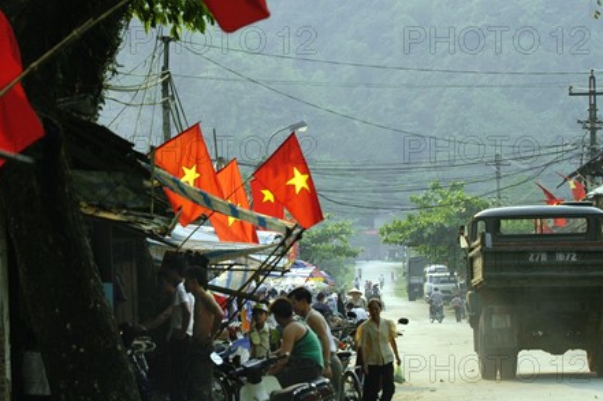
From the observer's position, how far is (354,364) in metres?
19.1

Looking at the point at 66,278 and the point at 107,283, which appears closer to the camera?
the point at 66,278

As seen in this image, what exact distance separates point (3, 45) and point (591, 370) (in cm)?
1698

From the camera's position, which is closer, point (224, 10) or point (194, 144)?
point (224, 10)

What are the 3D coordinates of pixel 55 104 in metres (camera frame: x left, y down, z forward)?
(2.16, -0.84, 11.72)

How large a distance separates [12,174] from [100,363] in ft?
5.77

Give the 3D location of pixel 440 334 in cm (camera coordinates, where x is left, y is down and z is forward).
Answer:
(-463, 445, 4485)

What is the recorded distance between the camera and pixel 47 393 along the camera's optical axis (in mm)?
12980

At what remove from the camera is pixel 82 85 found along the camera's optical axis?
1540cm

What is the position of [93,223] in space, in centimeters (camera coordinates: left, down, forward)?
(256, 29, 1649)

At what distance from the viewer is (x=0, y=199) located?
12.7 meters

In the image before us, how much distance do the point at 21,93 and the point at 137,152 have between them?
551 cm

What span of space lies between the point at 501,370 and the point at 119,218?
10046mm

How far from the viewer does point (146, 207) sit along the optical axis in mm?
15029

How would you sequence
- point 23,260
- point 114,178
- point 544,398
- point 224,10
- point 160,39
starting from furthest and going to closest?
point 160,39 → point 544,398 → point 114,178 → point 23,260 → point 224,10

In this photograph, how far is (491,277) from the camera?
863 inches

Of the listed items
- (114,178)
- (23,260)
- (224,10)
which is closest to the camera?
(224,10)

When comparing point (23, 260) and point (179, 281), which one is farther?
point (179, 281)

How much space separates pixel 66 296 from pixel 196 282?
9.80ft

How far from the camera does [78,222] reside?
11399 millimetres

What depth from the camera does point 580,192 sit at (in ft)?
169

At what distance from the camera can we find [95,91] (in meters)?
15.7

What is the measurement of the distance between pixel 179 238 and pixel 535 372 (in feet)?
24.3
